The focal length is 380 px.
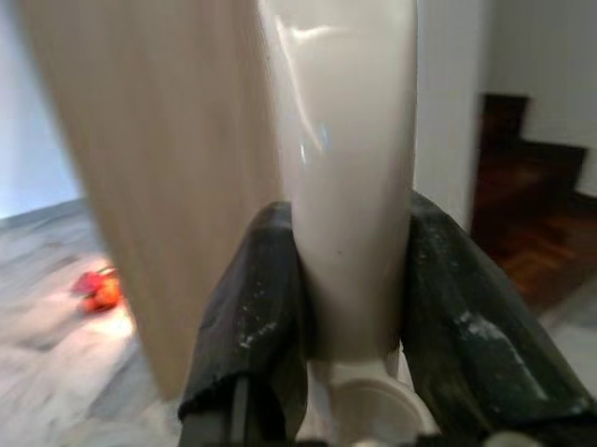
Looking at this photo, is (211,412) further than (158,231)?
No

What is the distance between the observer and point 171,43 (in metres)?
0.787

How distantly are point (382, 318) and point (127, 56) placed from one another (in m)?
0.881

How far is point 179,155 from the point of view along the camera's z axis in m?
0.832

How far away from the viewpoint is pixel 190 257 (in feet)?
2.990

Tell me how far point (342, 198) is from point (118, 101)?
0.859m

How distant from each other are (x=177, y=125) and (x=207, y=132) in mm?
64

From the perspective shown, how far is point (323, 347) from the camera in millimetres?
68

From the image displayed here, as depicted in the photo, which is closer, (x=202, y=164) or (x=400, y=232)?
(x=400, y=232)

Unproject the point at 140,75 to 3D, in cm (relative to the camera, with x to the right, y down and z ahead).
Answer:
(-33.1, -29.9, 78.8)

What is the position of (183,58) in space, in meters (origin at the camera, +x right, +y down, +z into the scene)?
(-0.243, -0.339, 0.795)

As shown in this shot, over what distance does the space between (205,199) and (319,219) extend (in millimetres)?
850

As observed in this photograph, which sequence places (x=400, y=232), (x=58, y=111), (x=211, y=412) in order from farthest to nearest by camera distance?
(x=58, y=111)
(x=211, y=412)
(x=400, y=232)

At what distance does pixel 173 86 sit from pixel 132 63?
0.091 meters

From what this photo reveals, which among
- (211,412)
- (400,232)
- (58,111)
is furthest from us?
(58,111)

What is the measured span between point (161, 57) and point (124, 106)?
130mm

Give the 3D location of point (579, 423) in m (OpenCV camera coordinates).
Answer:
(0.047, 0.034, 0.063)

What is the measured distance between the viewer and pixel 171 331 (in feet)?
3.134

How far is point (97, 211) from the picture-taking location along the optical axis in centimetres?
80.4

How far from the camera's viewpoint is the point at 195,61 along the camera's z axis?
0.801 metres

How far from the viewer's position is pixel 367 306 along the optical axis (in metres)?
0.064

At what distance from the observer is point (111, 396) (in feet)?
3.531

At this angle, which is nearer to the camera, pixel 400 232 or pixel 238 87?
pixel 400 232
